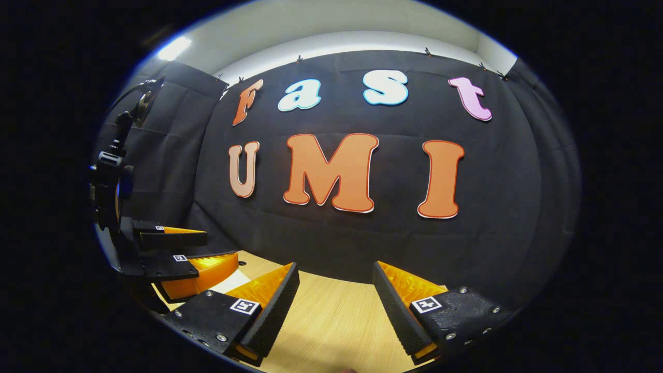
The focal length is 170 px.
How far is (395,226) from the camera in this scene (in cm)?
54.4

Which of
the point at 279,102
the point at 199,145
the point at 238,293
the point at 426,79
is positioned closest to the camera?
the point at 238,293

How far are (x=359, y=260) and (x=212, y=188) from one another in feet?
3.11

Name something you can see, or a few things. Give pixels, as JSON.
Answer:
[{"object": "suitcase", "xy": [230, 280]}]

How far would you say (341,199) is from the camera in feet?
1.94

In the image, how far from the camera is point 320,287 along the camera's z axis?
56.7 cm

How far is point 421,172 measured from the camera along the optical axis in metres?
0.51

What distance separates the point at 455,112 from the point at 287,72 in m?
0.87

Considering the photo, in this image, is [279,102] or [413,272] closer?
[413,272]

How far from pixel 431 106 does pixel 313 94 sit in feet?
1.64

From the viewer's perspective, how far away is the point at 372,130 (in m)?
0.55

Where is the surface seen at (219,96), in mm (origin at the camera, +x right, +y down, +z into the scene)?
(-949, -895, 906)

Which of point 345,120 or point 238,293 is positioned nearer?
point 238,293

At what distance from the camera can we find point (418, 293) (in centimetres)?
8.0

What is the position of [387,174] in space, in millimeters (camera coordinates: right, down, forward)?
(178, -64, 541)

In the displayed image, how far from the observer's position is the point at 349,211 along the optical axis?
589 mm

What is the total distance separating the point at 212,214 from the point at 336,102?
97.3 cm

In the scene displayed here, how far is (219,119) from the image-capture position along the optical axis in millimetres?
855
